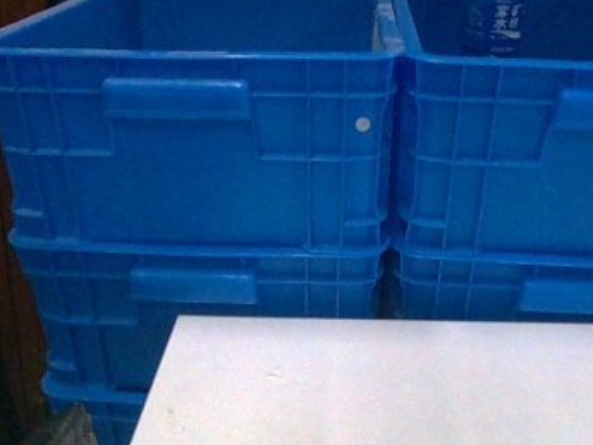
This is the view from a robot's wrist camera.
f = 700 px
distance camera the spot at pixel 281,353 Looks like 52.4 cm.
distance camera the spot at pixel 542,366 Looks like 50.3 cm.
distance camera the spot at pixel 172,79 Looks like 49.5 cm.
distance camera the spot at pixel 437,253 Looks like 55.1 cm.
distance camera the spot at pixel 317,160 Looks like 52.3 cm.
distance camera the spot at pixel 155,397 Looks like 48.1 cm.
